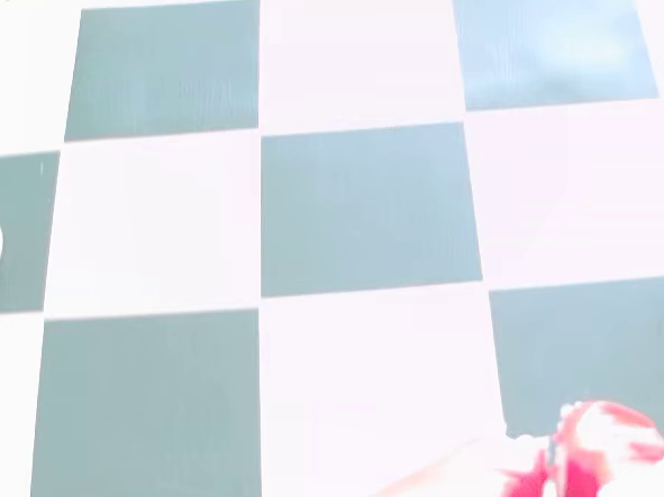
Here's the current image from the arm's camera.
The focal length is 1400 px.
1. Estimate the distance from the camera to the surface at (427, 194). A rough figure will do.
Depth: 10 inches.
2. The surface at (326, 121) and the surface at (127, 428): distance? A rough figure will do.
Close to 3 inches.
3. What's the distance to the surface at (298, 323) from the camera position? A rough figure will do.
Maybe 9 inches.
